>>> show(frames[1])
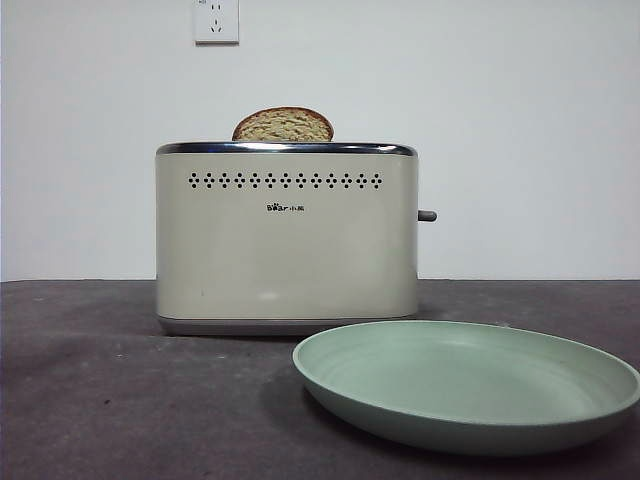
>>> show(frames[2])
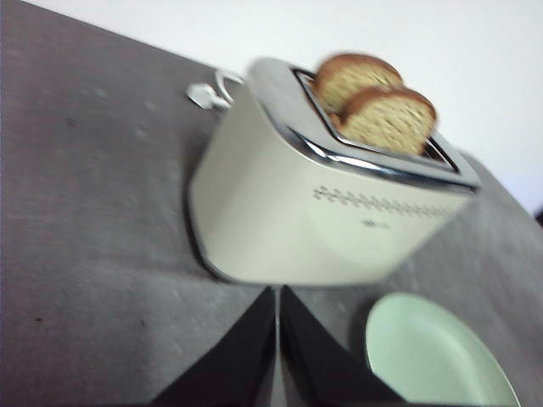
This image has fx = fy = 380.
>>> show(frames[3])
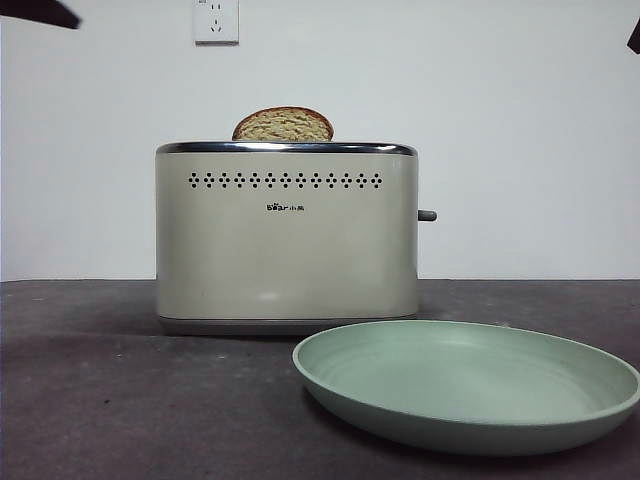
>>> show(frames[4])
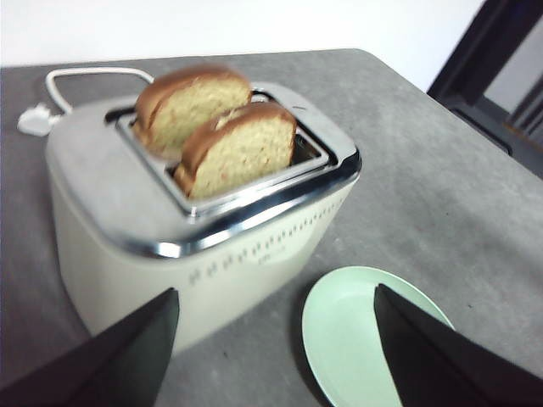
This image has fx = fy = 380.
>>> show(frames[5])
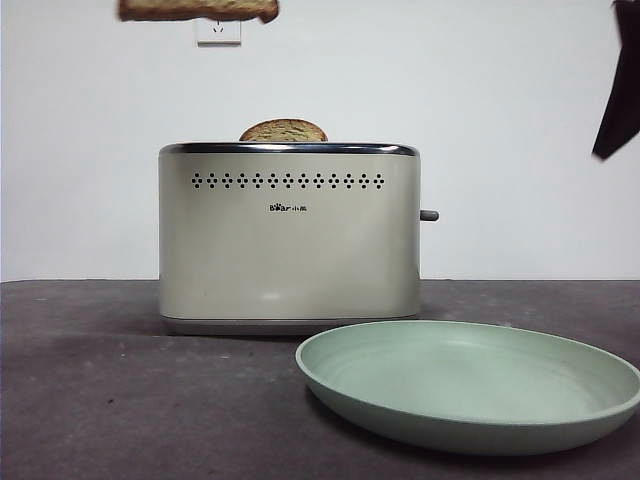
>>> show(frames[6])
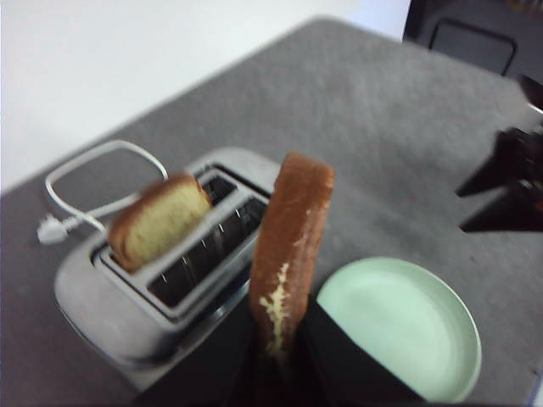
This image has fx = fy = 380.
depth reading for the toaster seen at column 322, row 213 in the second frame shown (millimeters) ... 315
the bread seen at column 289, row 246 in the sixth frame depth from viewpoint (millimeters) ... 92
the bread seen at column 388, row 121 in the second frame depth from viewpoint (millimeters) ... 334
